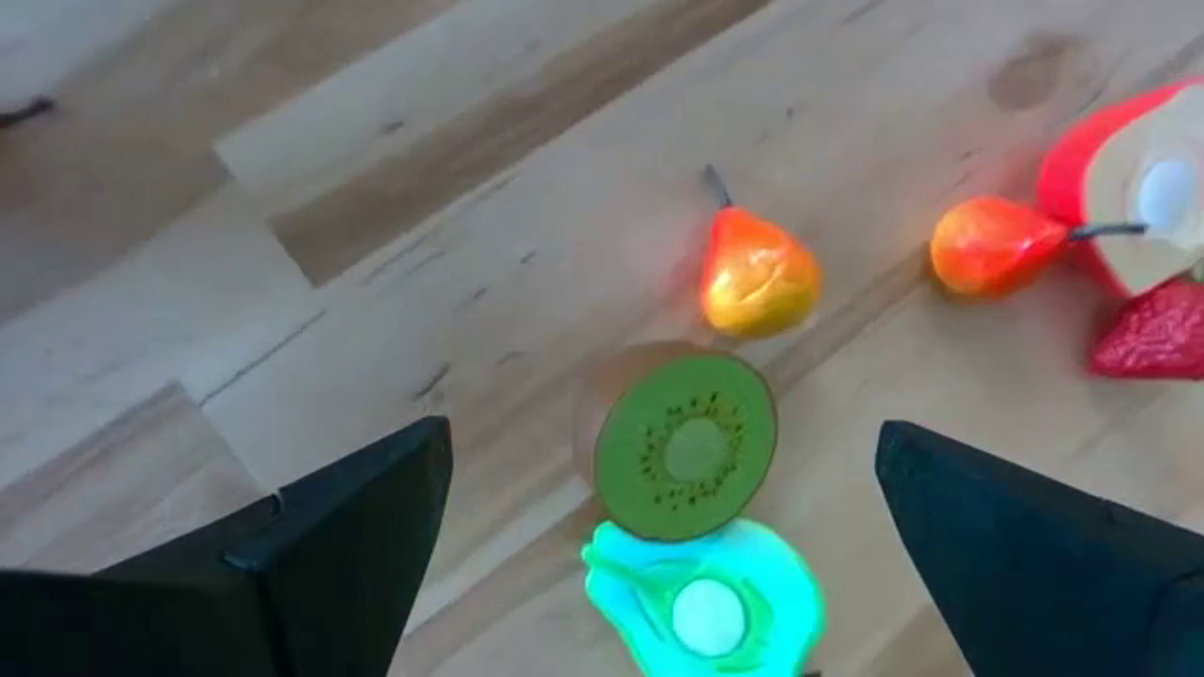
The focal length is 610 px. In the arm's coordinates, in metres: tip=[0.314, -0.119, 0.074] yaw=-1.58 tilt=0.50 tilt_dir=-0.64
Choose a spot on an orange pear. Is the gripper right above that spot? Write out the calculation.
Orange pear: pixel (760, 275)
Going straight down, the gripper lands at: (614, 434)
Offset right in the picture ≈ 0.042 m
Offset up in the picture ≈ 0.038 m
Picture right, in the arm's axes = (cos(yaw), sin(yaw)) = (cos(-1.58), sin(-1.58)) = (-0.009, -1.000)
Picture up, in the arm's axes = (-sin(yaw), cos(yaw)) = (1.000, -0.009)
Move = offset right · picture right + offset up · picture up = 0.042 · (-0.009, -1.000) + 0.038 · (1.000, -0.009) = (0.038, -0.042) m
Target = tip + move = (0.314, -0.119) + (0.038, -0.042) = (0.352, -0.161) m
Length of the move = √(0.038² + (-0.042)²) = 0.057 m
Lined up (within 0.02 m)? 0.057 ≥ 0.02, so no
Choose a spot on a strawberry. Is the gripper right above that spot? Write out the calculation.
Strawberry: pixel (1157, 331)
Going straight down, the gripper lands at: (614, 434)
Offset right in the picture ≈ 0.175 m
Offset up in the picture ≈ 0.027 m
Picture right, in the arm's axes = (cos(yaw), sin(yaw)) = (cos(-1.58), sin(-1.58)) = (-0.009, -1.000)
Picture up, in the arm's axes = (-sin(yaw), cos(yaw)) = (1.000, -0.009)
Move = offset right · picture right + offset up · picture up = 0.175 · (-0.009, -1.000) + 0.027 · (1.000, -0.009) = (0.025, -0.175) m
Target = tip + move = (0.314, -0.119) + (0.025, -0.175) = (0.339, -0.294) m
Length of the move = √(0.025² + (-0.175)²) = 0.177 m
Lined up (within 0.02 m)? 0.177 ≥ 0.02, so no
